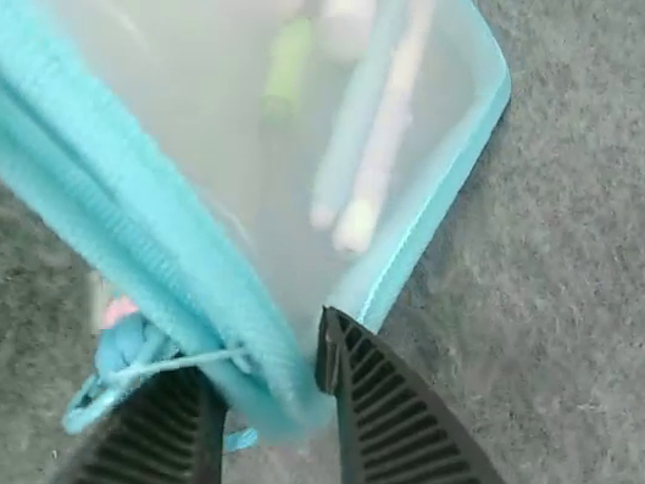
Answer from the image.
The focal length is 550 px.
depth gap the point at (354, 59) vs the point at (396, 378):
10.9cm
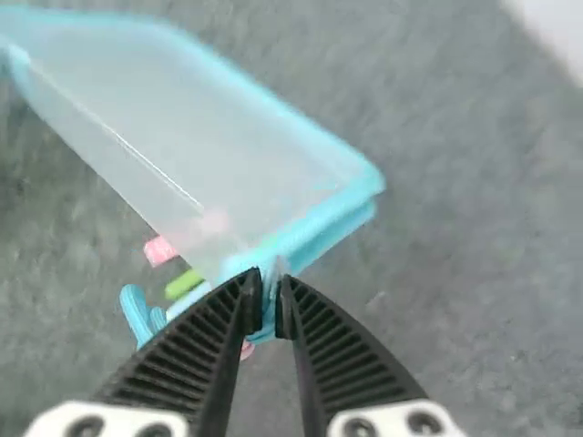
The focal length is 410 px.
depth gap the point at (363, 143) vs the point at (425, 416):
26.2cm
